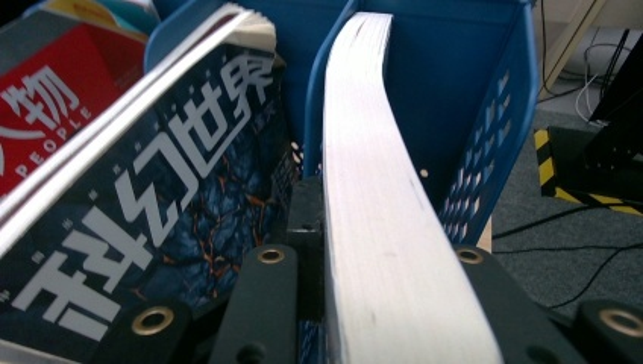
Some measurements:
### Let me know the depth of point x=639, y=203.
Around 1.05 m.

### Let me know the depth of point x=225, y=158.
Around 0.20 m.

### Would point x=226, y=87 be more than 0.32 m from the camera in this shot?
Nope.

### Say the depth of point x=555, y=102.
Around 1.37 m.

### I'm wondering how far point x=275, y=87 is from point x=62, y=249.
Around 0.15 m.

